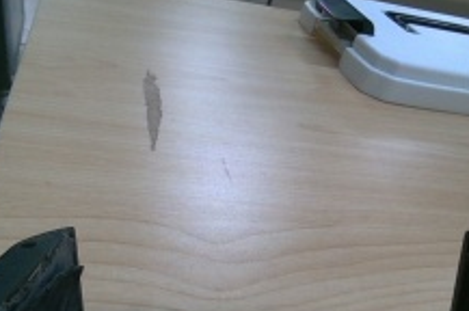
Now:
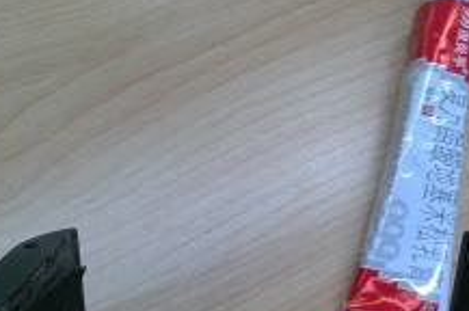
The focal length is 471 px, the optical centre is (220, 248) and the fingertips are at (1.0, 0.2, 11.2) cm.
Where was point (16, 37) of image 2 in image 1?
[247, 194]
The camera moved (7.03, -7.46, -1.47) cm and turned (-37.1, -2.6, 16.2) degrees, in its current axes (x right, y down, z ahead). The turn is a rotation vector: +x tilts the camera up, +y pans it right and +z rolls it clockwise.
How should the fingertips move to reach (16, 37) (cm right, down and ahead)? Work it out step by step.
In image 1: (247, 194)
Lens distortion: small
Corrected for the turn = (247, 194) rotated by (37.1, 2.6, -16.2) degrees = (205, -209)
Shift in y = -209 - 37 = -246 px
Pixels from centre = -209 - 248 = -457 px
Depth = (focal length * move down - pixels from centre * move ahead) / shift = (471 * (-7.46) - (-457) * (-1.47)) / (-246) = (-3513.66 - 671.79) / (-246) = -4185.45 / (-246) = 17.0 cm
Right of the camera ≈ -7.5 cm
Down from the camera ≈ -7.7 cm
From the fingertips = (right, down, depth) - fingertips = (-7.5, -7.7, 17.0) - (1.0, 0.2, 11.2) = (-8.5, -7.9, 5.8) cm
Between the fingers? no
